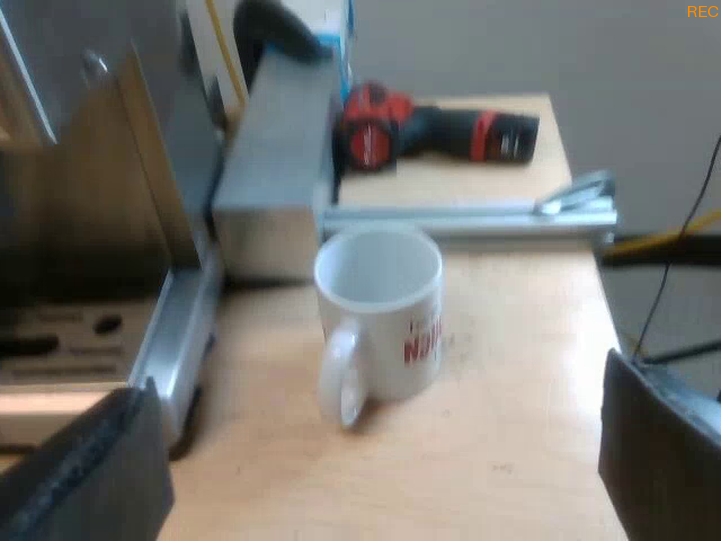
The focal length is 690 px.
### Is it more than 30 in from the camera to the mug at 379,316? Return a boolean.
False

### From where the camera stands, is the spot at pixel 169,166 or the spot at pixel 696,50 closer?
The spot at pixel 169,166.

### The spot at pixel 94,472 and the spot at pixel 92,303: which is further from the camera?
The spot at pixel 92,303.

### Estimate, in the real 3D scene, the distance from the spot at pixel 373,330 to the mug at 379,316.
0.5 in.

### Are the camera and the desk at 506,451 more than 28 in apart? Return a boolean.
False

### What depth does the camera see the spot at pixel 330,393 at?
15.9 in.

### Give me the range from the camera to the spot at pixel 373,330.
16.2 in.

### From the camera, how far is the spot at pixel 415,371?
17.8 in.

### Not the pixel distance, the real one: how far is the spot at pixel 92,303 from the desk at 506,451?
11.6 in.

